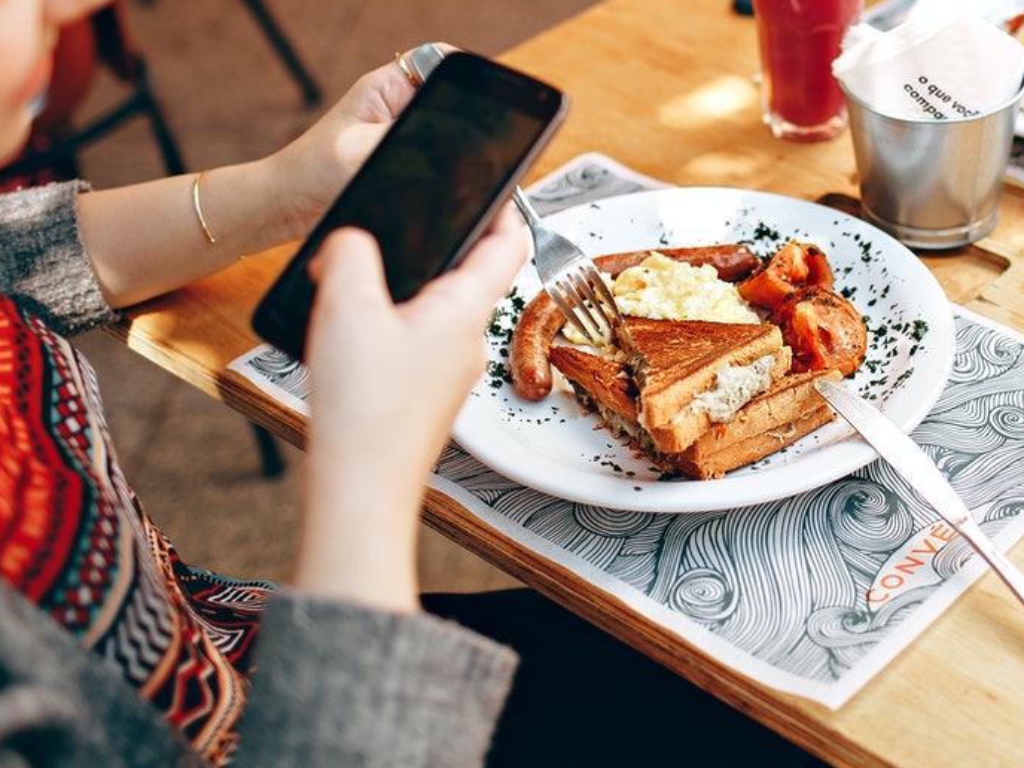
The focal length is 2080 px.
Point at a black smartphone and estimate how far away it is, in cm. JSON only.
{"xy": [426, 182], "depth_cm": 84.9}
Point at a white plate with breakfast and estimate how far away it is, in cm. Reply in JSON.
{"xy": [730, 433], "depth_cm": 89.7}
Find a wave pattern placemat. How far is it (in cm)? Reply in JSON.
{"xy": [835, 535], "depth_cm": 88.8}
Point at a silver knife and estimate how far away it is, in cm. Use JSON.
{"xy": [989, 549], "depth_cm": 84.3}
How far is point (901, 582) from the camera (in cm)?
86.0
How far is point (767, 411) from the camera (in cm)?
90.9
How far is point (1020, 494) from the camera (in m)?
0.900
